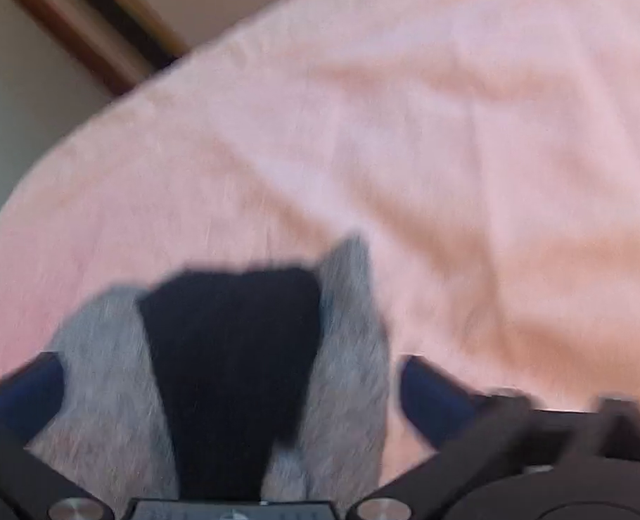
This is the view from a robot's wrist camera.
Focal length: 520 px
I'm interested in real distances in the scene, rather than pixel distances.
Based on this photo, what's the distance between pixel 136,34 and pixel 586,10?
approximately 1.205 metres

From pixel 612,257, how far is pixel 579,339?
approximately 0.032 metres

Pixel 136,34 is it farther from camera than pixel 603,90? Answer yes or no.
yes

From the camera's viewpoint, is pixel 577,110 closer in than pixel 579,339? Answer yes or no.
no

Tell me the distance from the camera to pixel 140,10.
approximately 1.162 metres

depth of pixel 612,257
approximately 0.160 metres

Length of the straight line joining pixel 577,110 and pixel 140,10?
approximately 1.242 metres

